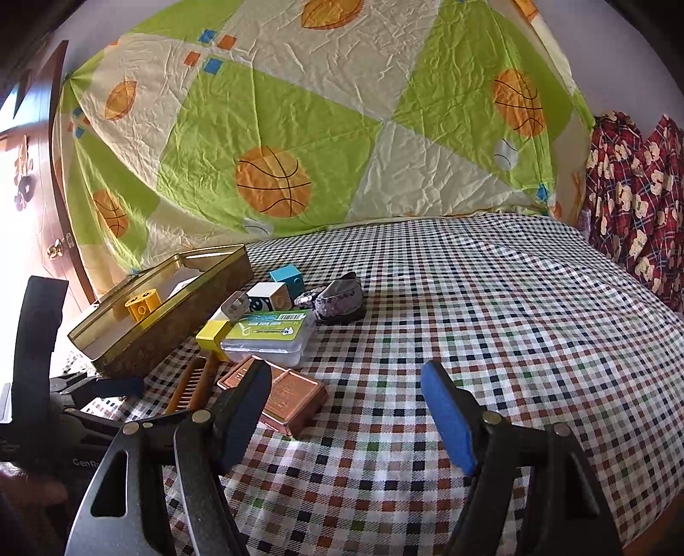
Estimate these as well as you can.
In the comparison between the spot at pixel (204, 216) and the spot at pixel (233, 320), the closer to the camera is the spot at pixel (233, 320).
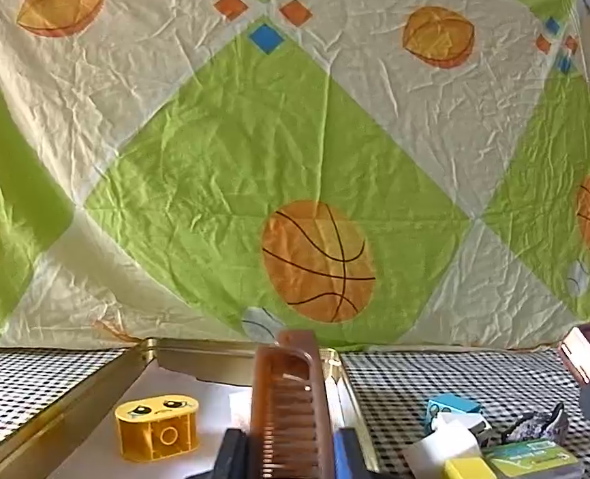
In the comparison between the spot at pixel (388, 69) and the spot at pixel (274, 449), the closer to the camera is the spot at pixel (274, 449).
